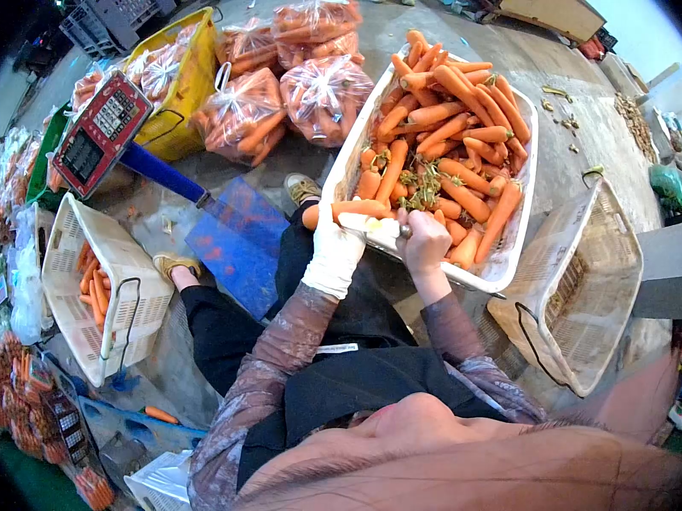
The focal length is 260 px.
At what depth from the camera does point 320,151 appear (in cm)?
90.8

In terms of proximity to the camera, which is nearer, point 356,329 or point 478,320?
point 356,329

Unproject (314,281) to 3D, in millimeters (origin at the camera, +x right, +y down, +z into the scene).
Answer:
(-38, 37, 364)

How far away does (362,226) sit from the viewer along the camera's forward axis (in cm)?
35.7

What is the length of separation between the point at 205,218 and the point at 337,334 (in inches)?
25.55

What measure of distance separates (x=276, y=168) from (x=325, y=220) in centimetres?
59.7

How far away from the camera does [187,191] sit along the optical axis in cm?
71.1

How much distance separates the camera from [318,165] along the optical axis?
2.978 ft

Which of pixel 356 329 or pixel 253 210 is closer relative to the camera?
pixel 356 329

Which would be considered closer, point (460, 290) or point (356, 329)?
point (356, 329)

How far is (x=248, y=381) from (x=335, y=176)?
16.33 inches

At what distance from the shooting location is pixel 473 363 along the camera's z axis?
35.9 centimetres

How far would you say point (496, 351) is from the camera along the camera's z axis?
0.835 metres

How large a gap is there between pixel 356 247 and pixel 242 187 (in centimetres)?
58.7

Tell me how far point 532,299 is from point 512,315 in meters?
0.107

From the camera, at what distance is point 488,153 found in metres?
0.589

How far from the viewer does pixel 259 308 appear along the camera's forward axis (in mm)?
772

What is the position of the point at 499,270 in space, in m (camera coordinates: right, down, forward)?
(0.373, 0.033, 0.535)

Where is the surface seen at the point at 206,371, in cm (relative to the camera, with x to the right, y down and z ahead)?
(-35.1, 29.5, 56.4)

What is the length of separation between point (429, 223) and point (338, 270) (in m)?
0.164

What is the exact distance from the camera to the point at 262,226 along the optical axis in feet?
2.616
